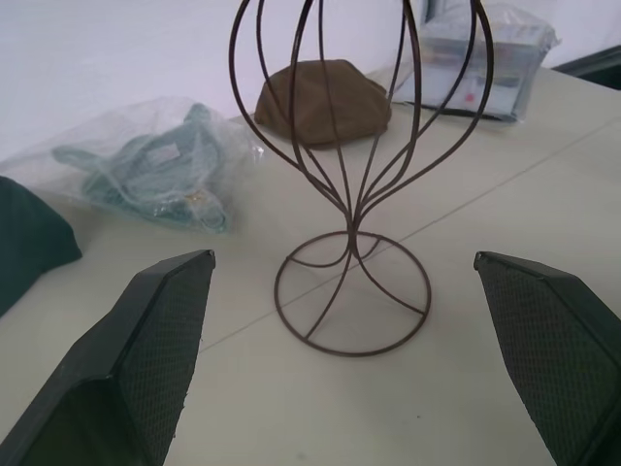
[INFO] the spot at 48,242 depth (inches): 17.2
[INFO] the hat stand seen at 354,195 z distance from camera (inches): 19.4
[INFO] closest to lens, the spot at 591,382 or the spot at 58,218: spot at 591,382
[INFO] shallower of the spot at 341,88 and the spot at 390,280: spot at 390,280
